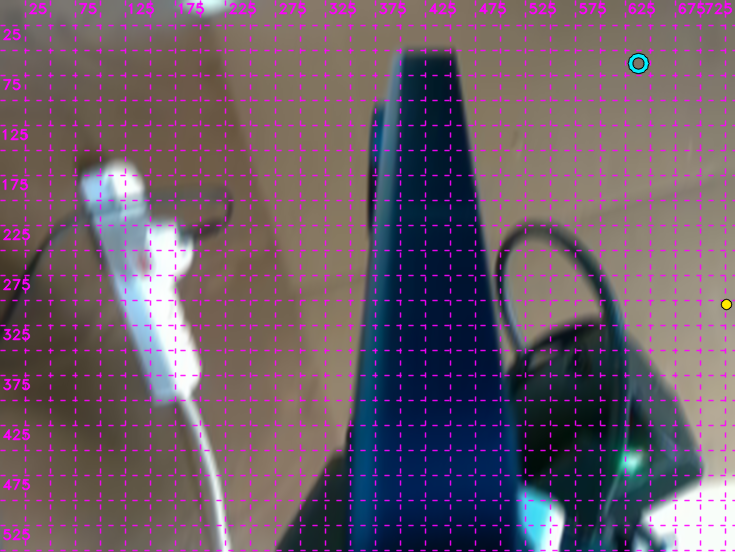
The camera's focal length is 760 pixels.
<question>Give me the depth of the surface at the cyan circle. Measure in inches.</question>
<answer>About 35.8 inches</answer>
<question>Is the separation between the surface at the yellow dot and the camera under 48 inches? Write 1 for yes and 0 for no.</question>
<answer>1</answer>
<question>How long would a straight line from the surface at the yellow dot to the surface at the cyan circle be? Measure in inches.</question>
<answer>About 13.0 inches</answer>
